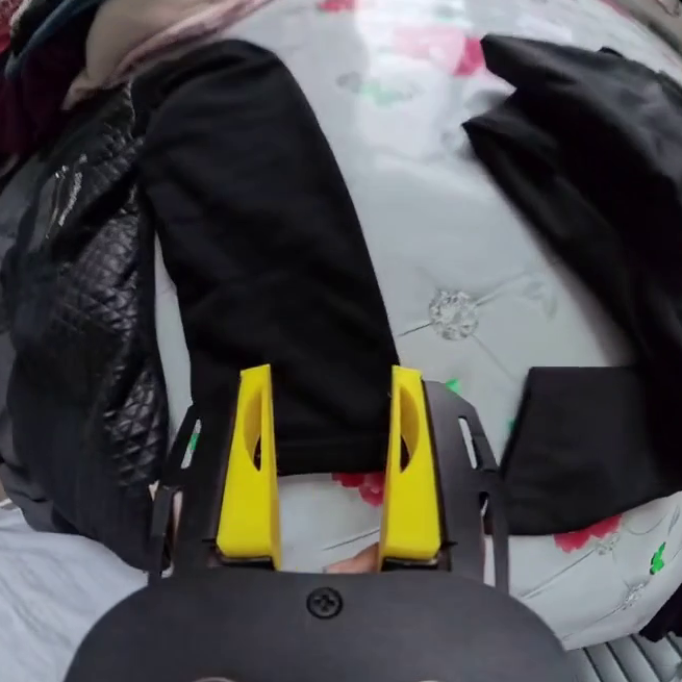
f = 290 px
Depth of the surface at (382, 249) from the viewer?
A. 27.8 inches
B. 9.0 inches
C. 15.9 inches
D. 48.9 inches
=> B
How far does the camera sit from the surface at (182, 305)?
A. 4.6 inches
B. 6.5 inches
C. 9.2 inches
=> C
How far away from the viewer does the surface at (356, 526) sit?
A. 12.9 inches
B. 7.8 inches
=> B
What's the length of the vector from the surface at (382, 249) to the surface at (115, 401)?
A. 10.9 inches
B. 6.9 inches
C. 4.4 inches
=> A
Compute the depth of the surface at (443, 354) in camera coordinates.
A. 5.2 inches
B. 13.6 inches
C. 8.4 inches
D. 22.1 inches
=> C
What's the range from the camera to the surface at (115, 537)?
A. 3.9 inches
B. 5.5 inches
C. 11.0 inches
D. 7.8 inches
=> D
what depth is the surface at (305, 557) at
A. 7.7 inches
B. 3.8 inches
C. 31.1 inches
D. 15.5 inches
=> A
